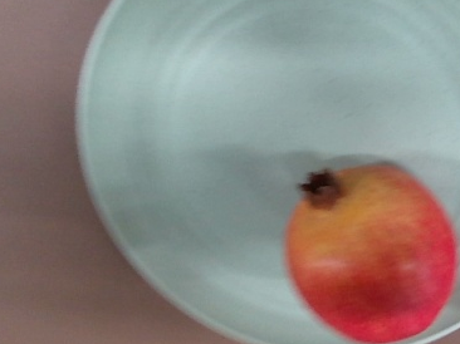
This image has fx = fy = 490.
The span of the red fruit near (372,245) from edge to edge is 0.073 m.
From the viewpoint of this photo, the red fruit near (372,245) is 0.197 m away.
